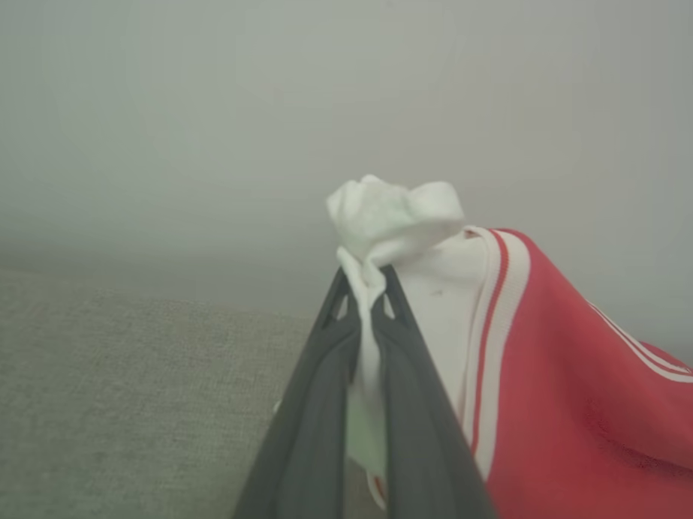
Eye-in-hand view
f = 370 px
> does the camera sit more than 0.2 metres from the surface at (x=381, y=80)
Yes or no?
Yes.
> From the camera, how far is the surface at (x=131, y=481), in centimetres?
That's 14.5 centimetres.
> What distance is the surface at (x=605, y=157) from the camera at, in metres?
The camera is 0.298 metres from the surface at (x=605, y=157).
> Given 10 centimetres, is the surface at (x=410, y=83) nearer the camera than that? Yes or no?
No.
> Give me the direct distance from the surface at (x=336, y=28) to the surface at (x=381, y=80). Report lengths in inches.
Just about 1.9 inches.
